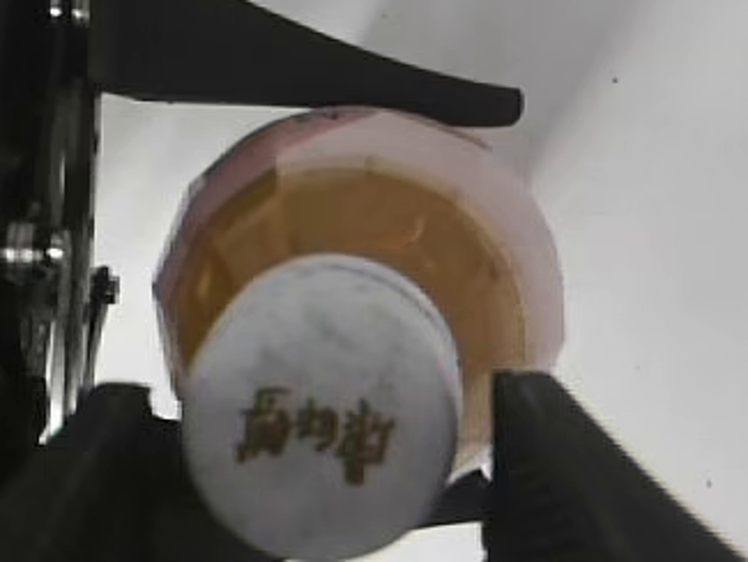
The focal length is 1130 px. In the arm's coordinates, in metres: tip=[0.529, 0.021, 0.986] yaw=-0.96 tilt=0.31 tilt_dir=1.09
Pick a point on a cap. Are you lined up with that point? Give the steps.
Cap: pixel (323, 436)
Going straight down, the gripper lands at: (321, 462)
Error right in the image ≈ 0.002 m
Error up in the image ≈ 0.007 m
Image right, in the arm's axes = (cos(yaw), sin(yaw)) = (cos(-0.96), sin(-0.96)) = (0.574, -0.819)
Image up, in the arm's axes = (-sin(yaw), cos(yaw)) = (0.819, 0.574)
Move = error right × image right + error up × image up = 0.002 × (0.574, -0.819) + 0.007 × (0.819, 0.574) = (0.007, 0.002) m
Target = tip + move = (0.529, 0.021) + (0.007, 0.002) = (0.536, 0.023) m
Length of the move = √(0.007² + 0.002²) = 0.007 m
Lined up (within 0.02 m)? 0.007 < 0.02, so yes
